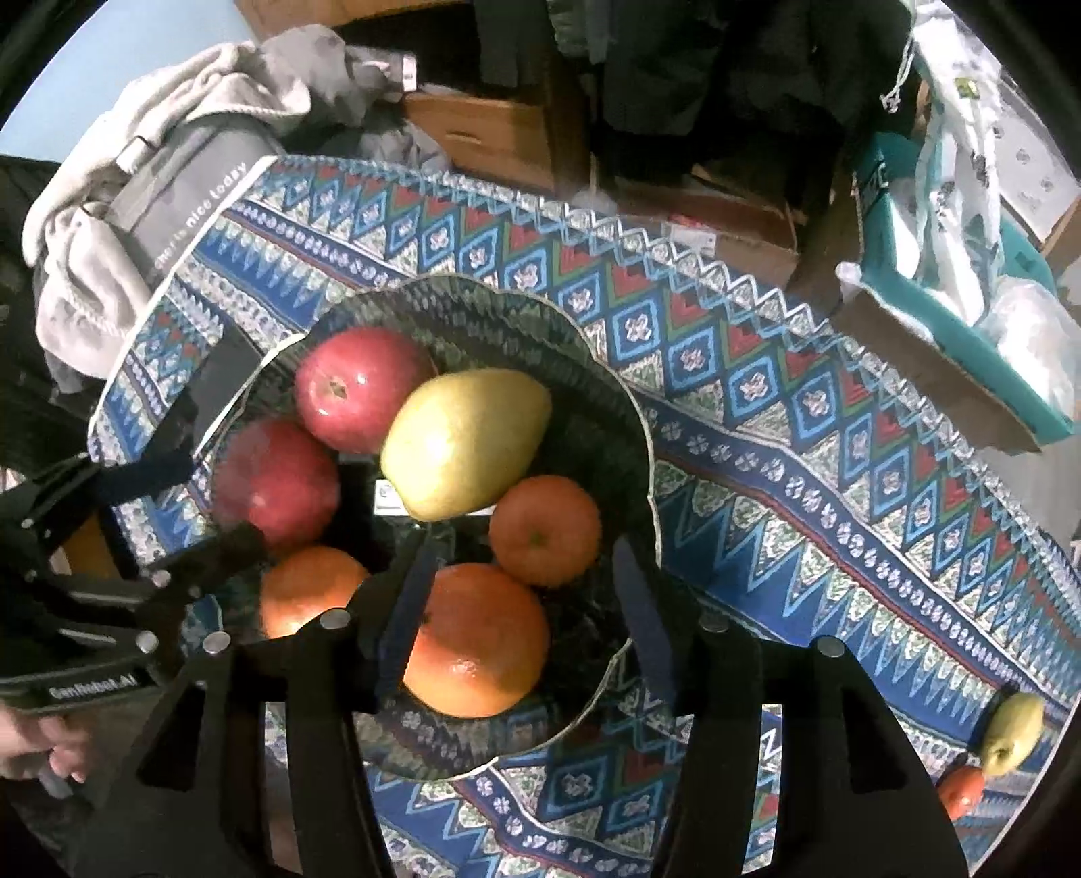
Sliding the small orange fruit @ (313, 580) over to the yellow-green fruit @ (467, 434) would move it in the image in this vertical direction: up.
Toward the smaller red apple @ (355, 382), the small orange fruit @ (313, 580) must move in the image in this vertical direction: up.
To reach the horizontal middle of the picture, the smaller red apple must slide right.
